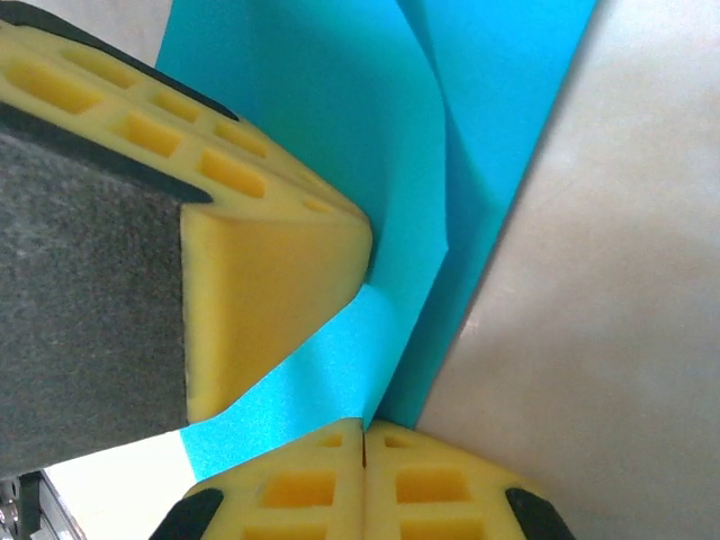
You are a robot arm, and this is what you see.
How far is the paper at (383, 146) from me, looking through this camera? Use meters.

0.076

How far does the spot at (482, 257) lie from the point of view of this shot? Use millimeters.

71

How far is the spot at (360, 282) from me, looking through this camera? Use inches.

3.3

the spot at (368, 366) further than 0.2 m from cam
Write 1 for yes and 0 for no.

0

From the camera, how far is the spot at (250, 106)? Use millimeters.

94

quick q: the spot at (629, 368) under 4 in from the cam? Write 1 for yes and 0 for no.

1

